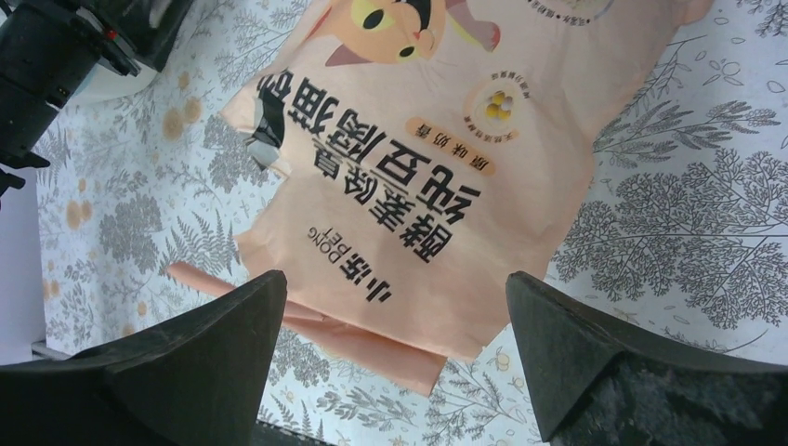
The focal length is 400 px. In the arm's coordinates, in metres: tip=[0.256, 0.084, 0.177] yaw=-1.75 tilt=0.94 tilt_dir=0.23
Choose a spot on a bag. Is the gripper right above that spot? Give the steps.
Bag: pixel (427, 107)
Going straight down, the gripper lands at: (456, 258)
Error right in the picture ~ -0.022 m
Error up in the picture ~ 0.081 m
Picture right, in the arm's axes = (cos(yaw), sin(yaw)) = (cos(-1.75), sin(-1.75)) = (-0.178, -0.984)
Picture up, in the arm's axes = (-sin(yaw), cos(yaw)) = (0.984, -0.178)
Move = error right * picture right + error up * picture up = -0.022 * (-0.178, -0.984) + 0.081 * (0.984, -0.178) = (0.084, 0.007) m
Goal = tip + move = (0.256, 0.084) + (0.084, 0.007) = (0.340, 0.091) m
Length of the move = sqrt(0.084**2 + 0.007**2) = 0.084 m
Lined up (within 0.02 m)? 0.084 >= 0.02, so no
